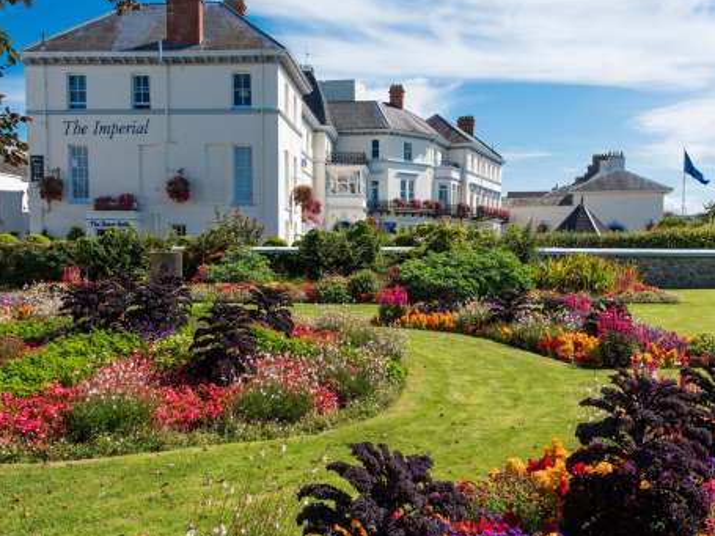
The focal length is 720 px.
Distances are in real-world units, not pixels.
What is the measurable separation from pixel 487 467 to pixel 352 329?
536 centimetres

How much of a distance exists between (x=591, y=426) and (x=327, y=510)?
6.09 feet

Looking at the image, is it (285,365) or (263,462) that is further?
(285,365)

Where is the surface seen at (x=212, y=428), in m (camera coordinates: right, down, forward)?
(-1.51, 1.68, 7.58)

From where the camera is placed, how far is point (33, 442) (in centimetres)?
702

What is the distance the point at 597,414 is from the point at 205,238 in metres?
17.3

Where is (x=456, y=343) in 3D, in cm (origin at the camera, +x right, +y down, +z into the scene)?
(176, 134, 1278)

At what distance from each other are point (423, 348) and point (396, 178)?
128 ft

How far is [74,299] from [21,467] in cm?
489

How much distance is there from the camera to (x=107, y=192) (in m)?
33.5

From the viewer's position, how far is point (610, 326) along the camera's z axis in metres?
11.4

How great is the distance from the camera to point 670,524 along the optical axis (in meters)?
4.21

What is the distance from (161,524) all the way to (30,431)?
8.21 feet

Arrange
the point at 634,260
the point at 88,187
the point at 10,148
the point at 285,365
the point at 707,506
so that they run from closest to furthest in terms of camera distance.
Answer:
the point at 707,506, the point at 10,148, the point at 285,365, the point at 634,260, the point at 88,187

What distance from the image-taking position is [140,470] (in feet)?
21.2

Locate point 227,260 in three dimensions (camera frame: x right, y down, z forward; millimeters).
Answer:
(-3928, -237, 21867)

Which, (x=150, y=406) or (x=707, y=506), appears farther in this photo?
(x=150, y=406)

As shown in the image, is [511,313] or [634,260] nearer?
[511,313]

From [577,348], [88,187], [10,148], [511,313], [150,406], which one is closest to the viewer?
[10,148]

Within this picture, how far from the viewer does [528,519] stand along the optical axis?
4.89 m

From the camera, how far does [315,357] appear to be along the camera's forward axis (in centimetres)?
963

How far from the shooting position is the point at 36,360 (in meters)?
8.56

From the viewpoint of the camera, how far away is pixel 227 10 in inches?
1355
